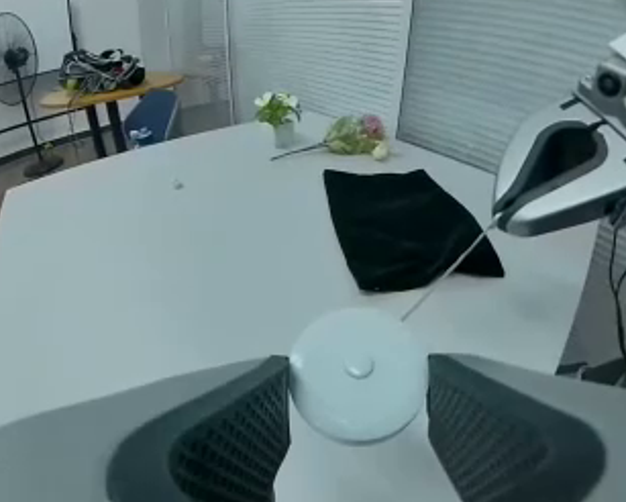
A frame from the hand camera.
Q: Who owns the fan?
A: Can't tell from the photo.
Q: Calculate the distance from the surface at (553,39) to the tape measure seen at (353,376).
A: 78.2 cm
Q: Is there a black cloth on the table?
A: Yes, a black cloth is lying on the table.
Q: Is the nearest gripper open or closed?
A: It is partly open, with its jaws holding a round white object.
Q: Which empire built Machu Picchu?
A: The Inca Empire built Machu Picchu.
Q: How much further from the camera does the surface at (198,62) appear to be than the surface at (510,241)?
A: 130.6 cm
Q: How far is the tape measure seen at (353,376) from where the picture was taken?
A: 11.7 cm
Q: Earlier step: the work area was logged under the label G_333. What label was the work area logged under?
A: G_333
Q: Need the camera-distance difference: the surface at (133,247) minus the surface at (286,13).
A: -53.5 cm
